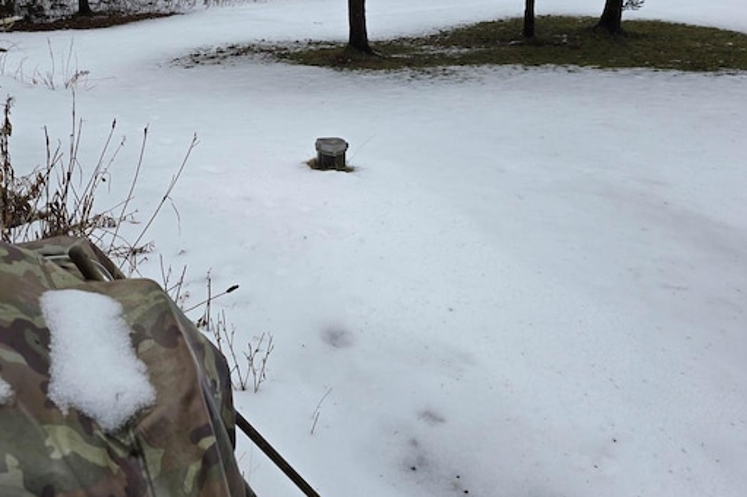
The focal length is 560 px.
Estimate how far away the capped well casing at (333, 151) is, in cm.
476.2
